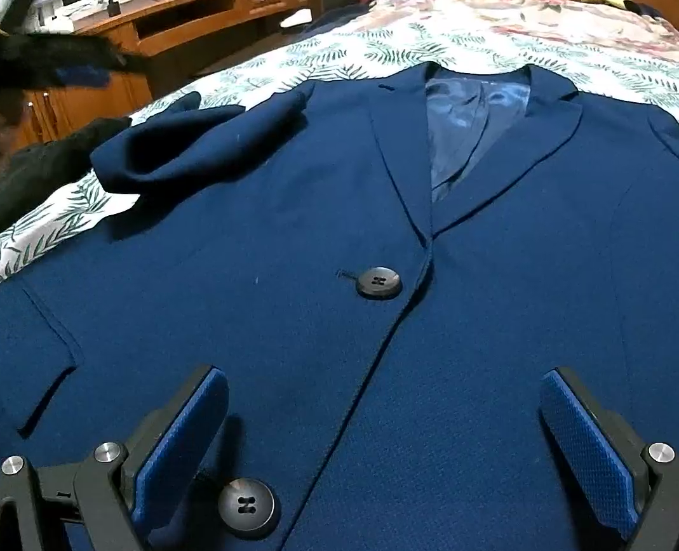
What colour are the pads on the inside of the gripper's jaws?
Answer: The pads on the gripper's jaws are blue.
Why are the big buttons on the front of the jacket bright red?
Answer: The buttons on the front of the jacket aren't bright red; they are dark.
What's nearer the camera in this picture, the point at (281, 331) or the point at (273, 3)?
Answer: point at (281, 331)
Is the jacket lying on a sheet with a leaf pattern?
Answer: Yes, the jacket is lying on a white sheet with a green leaf pattern.
